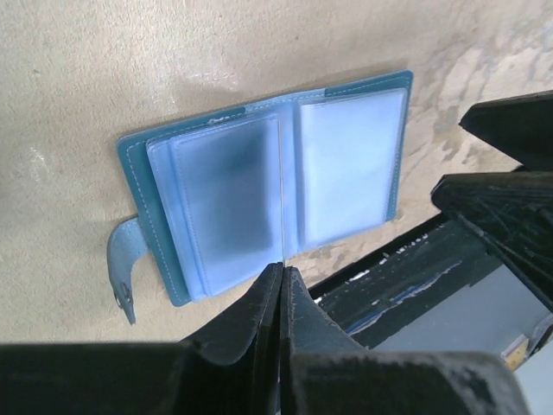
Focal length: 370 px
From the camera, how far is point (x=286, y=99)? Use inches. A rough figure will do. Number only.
7
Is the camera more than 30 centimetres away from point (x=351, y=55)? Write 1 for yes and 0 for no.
0
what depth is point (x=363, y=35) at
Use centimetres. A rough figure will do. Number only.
19
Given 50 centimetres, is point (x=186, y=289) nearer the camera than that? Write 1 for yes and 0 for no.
1
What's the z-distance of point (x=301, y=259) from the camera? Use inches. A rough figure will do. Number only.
10
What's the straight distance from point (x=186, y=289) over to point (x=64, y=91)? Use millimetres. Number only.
113
